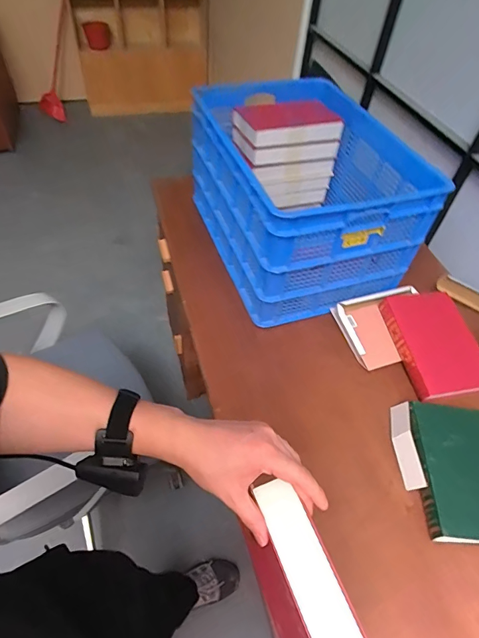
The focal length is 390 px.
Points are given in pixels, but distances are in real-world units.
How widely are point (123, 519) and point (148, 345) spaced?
1.134 m

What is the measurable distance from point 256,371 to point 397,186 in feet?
2.006

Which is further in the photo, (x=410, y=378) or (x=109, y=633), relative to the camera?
(x=410, y=378)

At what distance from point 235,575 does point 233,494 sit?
1257 mm

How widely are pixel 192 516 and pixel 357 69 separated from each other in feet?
6.281

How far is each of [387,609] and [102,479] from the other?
59.1 centimetres

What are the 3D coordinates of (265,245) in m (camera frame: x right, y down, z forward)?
(0.058, -0.165, 0.875)

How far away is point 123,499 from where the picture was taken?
1559mm

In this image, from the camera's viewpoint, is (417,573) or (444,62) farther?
(444,62)

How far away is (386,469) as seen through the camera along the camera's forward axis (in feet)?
2.694

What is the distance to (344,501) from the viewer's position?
31.89 inches

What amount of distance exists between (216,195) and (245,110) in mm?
259

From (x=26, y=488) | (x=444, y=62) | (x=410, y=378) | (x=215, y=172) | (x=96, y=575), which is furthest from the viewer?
(x=444, y=62)

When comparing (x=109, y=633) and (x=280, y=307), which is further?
(x=280, y=307)

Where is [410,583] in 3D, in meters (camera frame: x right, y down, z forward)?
(0.307, 0.475, 0.705)

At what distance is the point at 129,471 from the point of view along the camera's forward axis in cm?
42.5

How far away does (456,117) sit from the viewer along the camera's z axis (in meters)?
1.531

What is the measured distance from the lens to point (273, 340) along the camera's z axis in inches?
41.35

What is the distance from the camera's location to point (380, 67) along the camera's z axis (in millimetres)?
1493

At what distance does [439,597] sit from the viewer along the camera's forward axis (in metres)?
0.690

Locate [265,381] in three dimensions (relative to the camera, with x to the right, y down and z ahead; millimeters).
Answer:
(66, 161, 1017)

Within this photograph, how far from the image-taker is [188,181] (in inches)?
58.15

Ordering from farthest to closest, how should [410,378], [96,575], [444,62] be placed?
[444,62]
[410,378]
[96,575]
